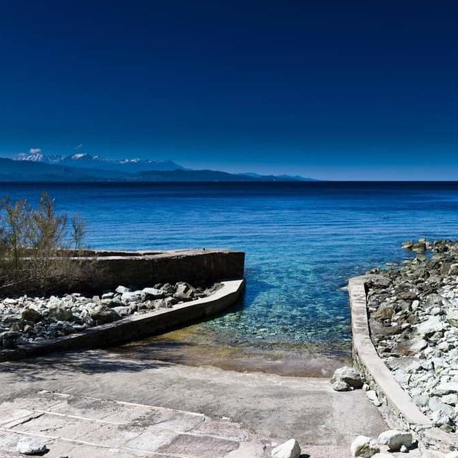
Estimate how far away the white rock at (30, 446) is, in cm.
594.5
